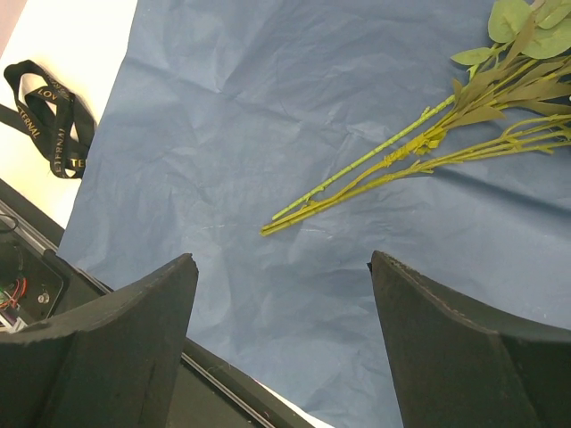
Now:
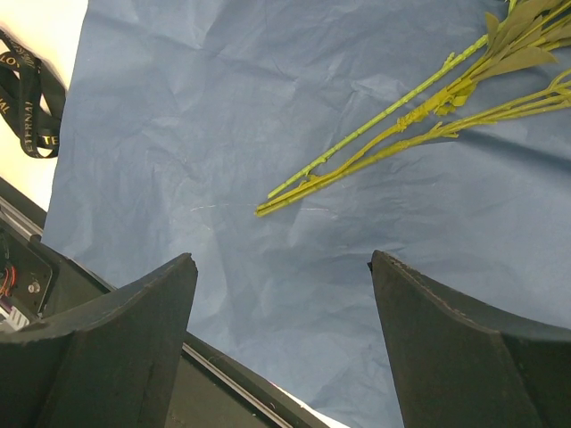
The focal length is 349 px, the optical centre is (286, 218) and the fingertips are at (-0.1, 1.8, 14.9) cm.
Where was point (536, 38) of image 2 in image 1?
[490, 100]
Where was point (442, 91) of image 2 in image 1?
[420, 136]
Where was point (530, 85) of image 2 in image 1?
[487, 135]
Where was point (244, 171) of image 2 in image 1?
[252, 196]
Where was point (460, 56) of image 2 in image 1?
[434, 110]
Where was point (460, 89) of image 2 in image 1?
[434, 135]
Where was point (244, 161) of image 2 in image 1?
[252, 188]
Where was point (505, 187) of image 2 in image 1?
[471, 215]
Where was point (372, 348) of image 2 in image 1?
[361, 354]
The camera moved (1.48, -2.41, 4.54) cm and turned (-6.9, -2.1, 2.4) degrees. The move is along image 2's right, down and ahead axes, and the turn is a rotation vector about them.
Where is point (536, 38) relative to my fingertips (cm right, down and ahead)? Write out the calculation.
Same point in image 1: (490, 100)
Lens distortion: small
Corrected for the turn = (490, 100) rotated by (6.9, 2.1, -2.4) degrees = (512, 38)
Parallax in x = 512 - 536 = -24 px
Pixels from centre = 512 - 286 = 226 px
Depth = (focal length · move right - pixels from centre · move ahead) / parallax = (349 · 1.48 - 226 · 4.54) / (-24) = (516.52 - 1026.04) / (-24) = -509.52 / (-24) = 21.2 cm
Right of the camera ≈ 15.4 cm
Down from the camera ≈ -11.1 cm
From the fingertips = (right, down, depth) - fingertips = (15.4, -11.1, 21.2) - (-0.1, 1.8, 14.9) = (15.5, -12.9, 6.3) cm
Would the fingertips close on that exact spot? no
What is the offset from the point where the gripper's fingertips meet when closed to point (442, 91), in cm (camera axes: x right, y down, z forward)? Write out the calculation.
Same point in image 1: (420, 136)
Lens distortion: small
Corrected for the turn = (420, 136) rotated by (6.9, 2.1, -2.4) degrees = (436, 82)
Parallax in y = 82 - 91 = -9 px, too small to triangulate
Estimated depth ≈ 24.8 cm
Right of the camera ≈ 11.2 cm
Down from the camera ≈ -9.2 cm
From the fingertips = (right, down, depth) - fingertips = (11.2, -9.2, 24.8) - (-0.1, 1.8, 14.9) = (11.3, -11.0, 9.9) cm
Would the fingertips close on that exact spot? no
